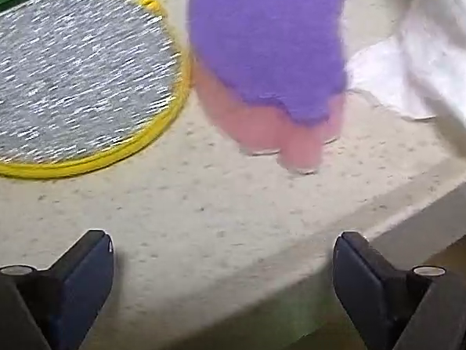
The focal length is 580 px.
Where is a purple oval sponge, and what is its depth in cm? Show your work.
Pixel: (262, 18)
Edge pixels: (191, 44), (340, 38)
Apparent size = sqrt((340 - 191)**2 + (44 - 38)**2) = 149 px
Actual size ~ 5.7 cm
Depth = focal length * actual size / apparent size = 580 * 5.7 / 149 = 22.2 cm
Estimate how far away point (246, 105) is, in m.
0.212
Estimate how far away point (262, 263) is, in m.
0.189
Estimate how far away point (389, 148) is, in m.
0.223
